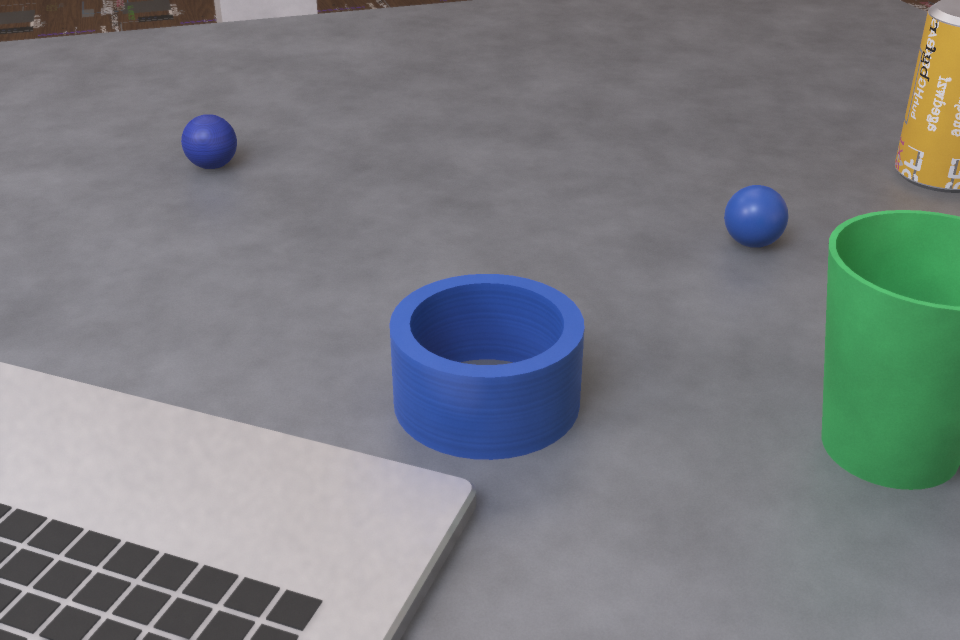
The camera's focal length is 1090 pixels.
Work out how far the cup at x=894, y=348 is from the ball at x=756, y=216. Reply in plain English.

In the real scene, the cup at x=894, y=348 and the ball at x=756, y=216 are separated by 9.1 inches, point to point.

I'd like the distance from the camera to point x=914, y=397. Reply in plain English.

The range from the camera to point x=914, y=397 is 18.4 inches.

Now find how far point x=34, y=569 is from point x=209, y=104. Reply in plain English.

Measured point to point, point x=209, y=104 and point x=34, y=569 are 22.0 inches apart.

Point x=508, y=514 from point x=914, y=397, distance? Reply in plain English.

The straight-line distance between point x=508, y=514 and point x=914, y=397 is 7.2 inches.

